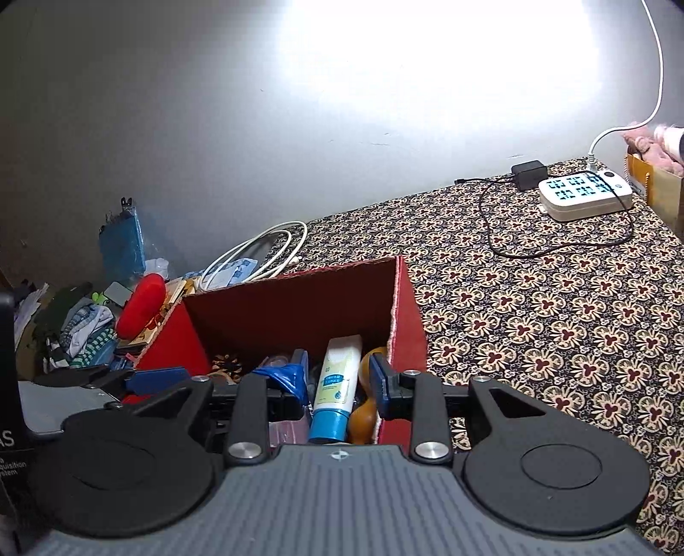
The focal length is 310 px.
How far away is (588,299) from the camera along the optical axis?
290 mm

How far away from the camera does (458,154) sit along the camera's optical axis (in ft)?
1.90

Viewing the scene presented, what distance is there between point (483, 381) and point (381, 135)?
1.940ft

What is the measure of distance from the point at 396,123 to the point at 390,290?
0.42m

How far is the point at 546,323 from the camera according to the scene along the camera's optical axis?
0.29 m

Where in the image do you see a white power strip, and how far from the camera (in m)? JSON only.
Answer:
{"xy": [584, 195], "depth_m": 0.375}

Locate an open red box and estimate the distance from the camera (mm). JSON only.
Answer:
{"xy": [295, 300], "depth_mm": 333}

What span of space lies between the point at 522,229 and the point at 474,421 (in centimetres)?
44.1

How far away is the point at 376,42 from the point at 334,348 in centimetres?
53.2

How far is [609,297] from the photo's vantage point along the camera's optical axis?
273 millimetres

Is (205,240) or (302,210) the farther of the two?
(205,240)

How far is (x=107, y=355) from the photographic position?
608mm

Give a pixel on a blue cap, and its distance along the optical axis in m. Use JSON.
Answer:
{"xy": [329, 425], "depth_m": 0.262}

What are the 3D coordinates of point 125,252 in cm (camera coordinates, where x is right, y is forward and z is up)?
(-62.0, 76.3, 7.8)

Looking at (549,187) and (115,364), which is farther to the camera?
(115,364)

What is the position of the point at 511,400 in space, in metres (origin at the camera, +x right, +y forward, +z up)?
(0.047, 0.074, -0.033)

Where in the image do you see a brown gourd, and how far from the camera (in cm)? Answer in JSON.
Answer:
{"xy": [364, 417], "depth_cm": 26.4}

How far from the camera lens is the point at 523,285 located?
34.8 centimetres

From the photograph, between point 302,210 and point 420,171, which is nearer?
point 420,171

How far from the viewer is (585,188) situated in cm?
38.4

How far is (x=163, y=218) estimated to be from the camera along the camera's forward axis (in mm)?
785
